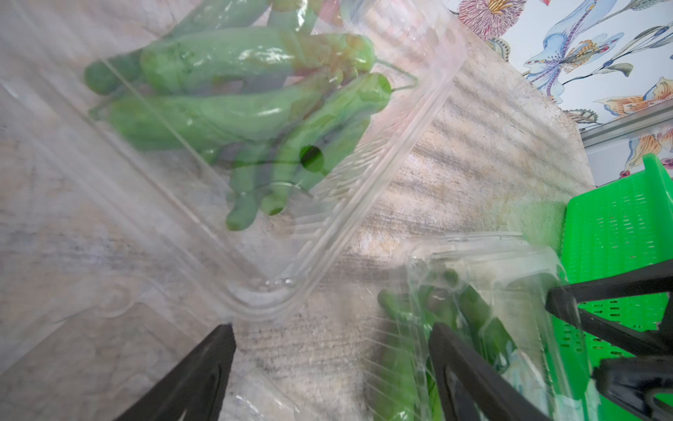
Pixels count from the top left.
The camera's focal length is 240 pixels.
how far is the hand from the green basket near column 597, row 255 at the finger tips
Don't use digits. Thirty-five centimetres
